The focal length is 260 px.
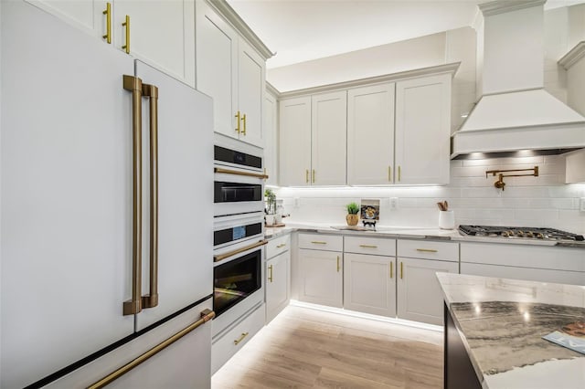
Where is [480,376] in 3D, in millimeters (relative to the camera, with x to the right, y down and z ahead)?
(416, 404, 577)

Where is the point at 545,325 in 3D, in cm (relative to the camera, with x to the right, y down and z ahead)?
(75, 39, 77)

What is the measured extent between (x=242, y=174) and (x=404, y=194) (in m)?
2.02

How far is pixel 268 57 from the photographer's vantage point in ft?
7.77

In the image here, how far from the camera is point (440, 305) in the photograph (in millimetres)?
2367

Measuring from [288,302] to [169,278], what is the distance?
2050 millimetres

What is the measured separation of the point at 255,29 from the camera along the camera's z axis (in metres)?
2.63

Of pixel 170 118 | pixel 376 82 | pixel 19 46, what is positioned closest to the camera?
pixel 19 46

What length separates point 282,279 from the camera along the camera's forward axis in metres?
2.67

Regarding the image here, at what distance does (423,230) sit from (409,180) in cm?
55

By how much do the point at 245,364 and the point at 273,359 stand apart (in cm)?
22

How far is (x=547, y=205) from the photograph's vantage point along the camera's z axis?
8.29ft

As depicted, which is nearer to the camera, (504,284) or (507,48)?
(504,284)

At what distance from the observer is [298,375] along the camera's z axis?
185cm

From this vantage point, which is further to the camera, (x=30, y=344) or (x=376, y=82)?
(x=376, y=82)

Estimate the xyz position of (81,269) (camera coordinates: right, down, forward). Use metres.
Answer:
(-0.59, 0.21, 0.74)

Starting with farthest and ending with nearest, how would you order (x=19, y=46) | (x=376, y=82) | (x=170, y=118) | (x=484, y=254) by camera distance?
(x=376, y=82) > (x=484, y=254) > (x=170, y=118) > (x=19, y=46)

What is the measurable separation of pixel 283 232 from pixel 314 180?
80 centimetres

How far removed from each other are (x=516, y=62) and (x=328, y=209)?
2293 mm

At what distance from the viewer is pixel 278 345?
7.25 ft

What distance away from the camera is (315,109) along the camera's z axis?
308cm

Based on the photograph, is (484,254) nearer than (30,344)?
No

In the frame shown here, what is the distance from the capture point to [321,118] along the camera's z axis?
3.06 meters
